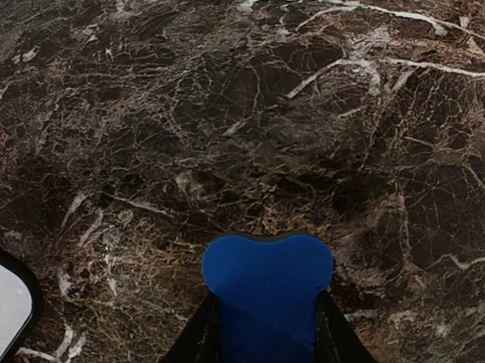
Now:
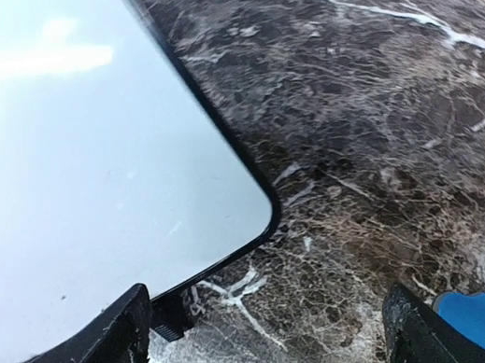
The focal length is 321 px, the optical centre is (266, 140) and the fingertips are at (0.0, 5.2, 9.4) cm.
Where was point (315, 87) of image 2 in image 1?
[91, 98]
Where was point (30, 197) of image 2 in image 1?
out of view
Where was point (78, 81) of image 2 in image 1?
out of view
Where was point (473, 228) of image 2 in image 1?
[315, 219]
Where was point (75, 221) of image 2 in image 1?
out of view
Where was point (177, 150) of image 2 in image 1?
out of view
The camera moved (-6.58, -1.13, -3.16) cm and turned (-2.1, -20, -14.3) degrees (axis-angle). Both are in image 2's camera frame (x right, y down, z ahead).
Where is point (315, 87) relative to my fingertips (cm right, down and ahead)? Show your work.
In image 1: (91, 98)
Lens distortion: too large to triangulate
Depth ≈ 22.7 cm
Right of the camera = (x - centre x) · depth / focal length = (315 - 266) · 22.7 / 321 = 3.5 cm
Down from the camera = (y - centre y) · depth / focal length = (87 - 140) · 22.7 / 321 = -3.7 cm
From the fingertips = (right, down, depth) - fingertips = (3.5, -3.7, 22.7) - (0.0, 5.2, 9.4) = (3.5, -8.9, 13.3) cm
Would closing now pinch that exact spot? no
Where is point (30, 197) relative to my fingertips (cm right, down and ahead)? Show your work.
In image 1: out of view, so can't triangulate
Depth ≈ 13.5 cm
Right of the camera ≈ -12.4 cm
Down from the camera ≈ 3.0 cm
From the fingertips = (right, down, depth) - fingertips = (-12.4, 3.0, 13.5) - (0.0, 5.2, 9.4) = (-12.4, -2.2, 4.1) cm
Would closing now pinch that exact spot? no
